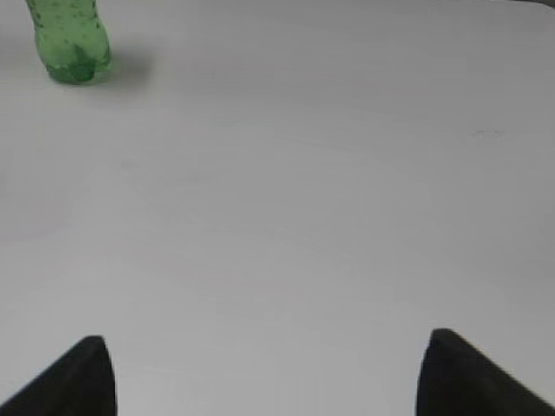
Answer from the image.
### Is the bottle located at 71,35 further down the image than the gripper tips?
No.

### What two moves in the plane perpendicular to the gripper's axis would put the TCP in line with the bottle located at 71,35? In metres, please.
You'd move 0.153 m left and 0.040 m up.

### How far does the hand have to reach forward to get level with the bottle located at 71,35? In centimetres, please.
Still 41.5 cm.

